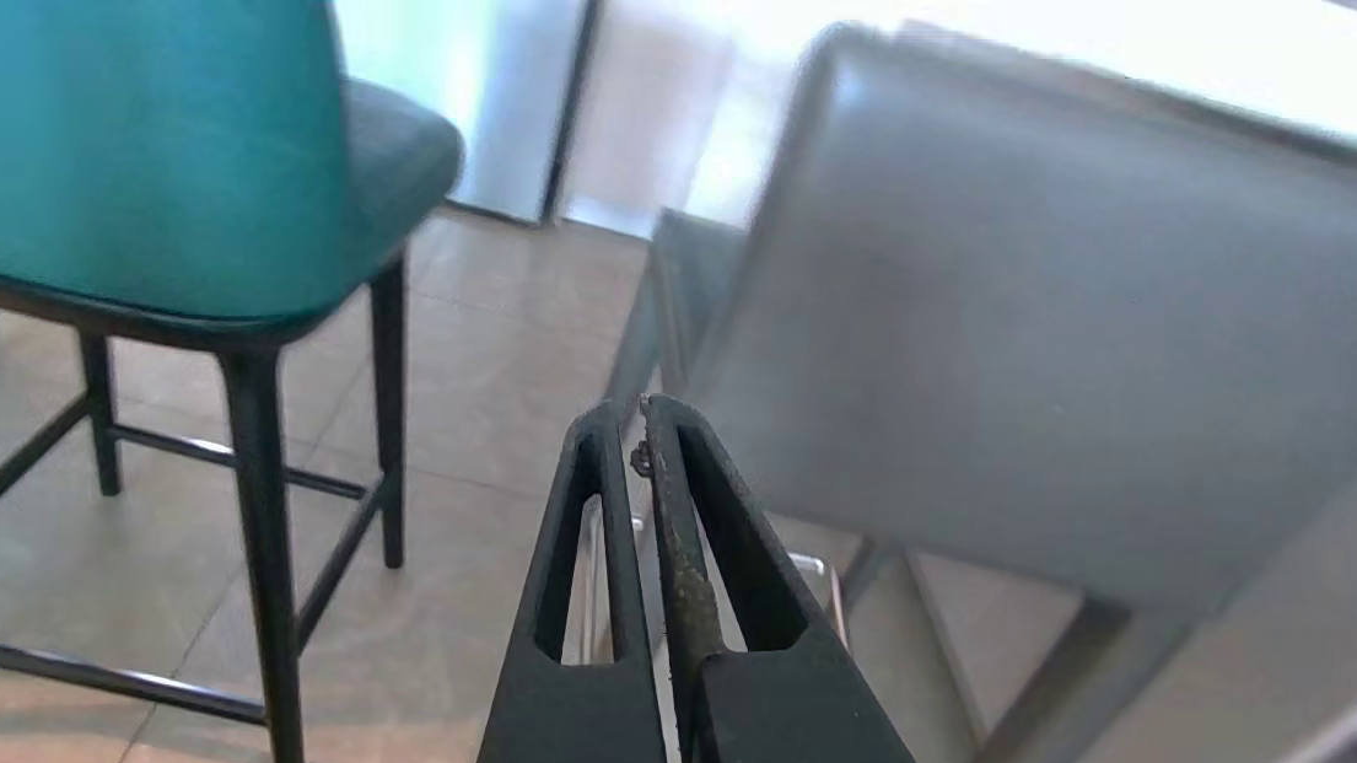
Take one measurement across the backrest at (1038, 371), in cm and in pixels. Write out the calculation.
Physical size ≈ 28.0 cm
Edges: (987, 564), (1117, 81)
Apparent size = √((1117 − 987)² + (564 − 81)²) = 500 px
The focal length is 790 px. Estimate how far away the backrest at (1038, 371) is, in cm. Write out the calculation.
Distance from the camera = focal length × physical size / apparent size = 790 × 28.0 / 500 = 44.2 cm
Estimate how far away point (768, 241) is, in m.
0.400
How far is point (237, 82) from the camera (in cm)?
39.1
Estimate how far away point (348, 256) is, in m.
0.530
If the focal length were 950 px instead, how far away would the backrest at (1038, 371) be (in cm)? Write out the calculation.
Distance from the camera = focal length × physical size / apparent size = 950 × 28.0 / 500 = 53.2 cm
